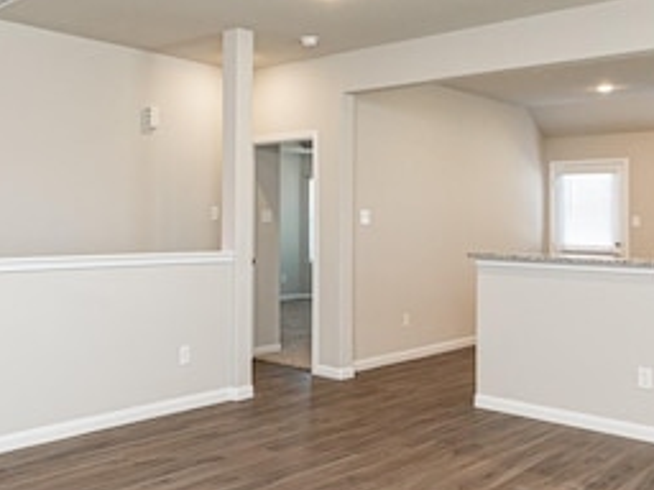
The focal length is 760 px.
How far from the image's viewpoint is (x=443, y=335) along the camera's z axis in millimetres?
7493

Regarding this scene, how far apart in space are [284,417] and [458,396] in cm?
141

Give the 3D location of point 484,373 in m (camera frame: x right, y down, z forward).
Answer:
(1.06, 0.88, 5.39)

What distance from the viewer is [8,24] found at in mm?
5003

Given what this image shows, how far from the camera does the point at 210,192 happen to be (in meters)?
6.61

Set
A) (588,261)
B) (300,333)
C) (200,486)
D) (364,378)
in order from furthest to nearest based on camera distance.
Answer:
(300,333) → (364,378) → (588,261) → (200,486)

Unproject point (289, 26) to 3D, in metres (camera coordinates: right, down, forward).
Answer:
(-0.28, -1.54, 5.27)

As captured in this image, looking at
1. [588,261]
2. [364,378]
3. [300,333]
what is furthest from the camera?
[300,333]

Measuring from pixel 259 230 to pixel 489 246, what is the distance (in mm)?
2603

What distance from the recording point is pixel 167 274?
16.5 feet

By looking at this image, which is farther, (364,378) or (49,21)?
(364,378)

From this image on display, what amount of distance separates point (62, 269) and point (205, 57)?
262 cm

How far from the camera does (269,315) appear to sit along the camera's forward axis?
293 inches

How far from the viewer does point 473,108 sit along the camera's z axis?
789cm

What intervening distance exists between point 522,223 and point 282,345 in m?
3.15

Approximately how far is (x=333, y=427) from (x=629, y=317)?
192cm

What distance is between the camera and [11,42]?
16.5 feet

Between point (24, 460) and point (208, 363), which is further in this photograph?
point (208, 363)

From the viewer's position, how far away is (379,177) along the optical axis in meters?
6.60

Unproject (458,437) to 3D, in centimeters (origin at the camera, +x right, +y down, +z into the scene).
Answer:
(76, 114, 464)

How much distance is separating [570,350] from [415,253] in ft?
7.40

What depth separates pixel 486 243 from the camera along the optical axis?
8.19 m
